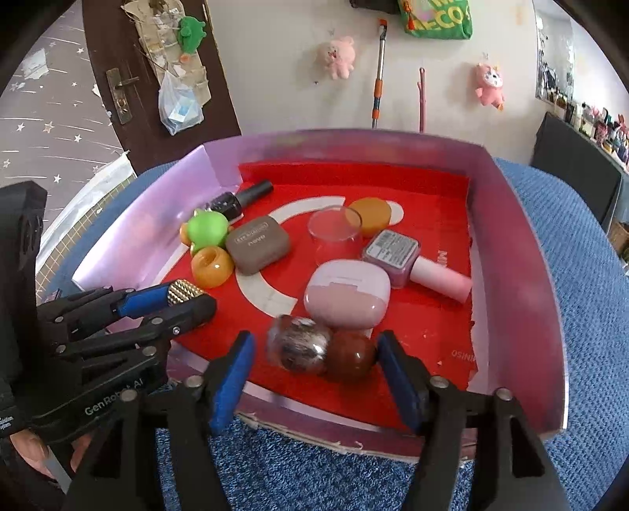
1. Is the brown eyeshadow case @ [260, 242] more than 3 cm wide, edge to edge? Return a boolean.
True
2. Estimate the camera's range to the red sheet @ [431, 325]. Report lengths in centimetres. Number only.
13.6
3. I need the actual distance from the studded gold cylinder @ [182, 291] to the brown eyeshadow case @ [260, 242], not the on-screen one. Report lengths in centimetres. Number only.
7.2
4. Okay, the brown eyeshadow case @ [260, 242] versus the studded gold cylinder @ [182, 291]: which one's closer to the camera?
studded gold cylinder
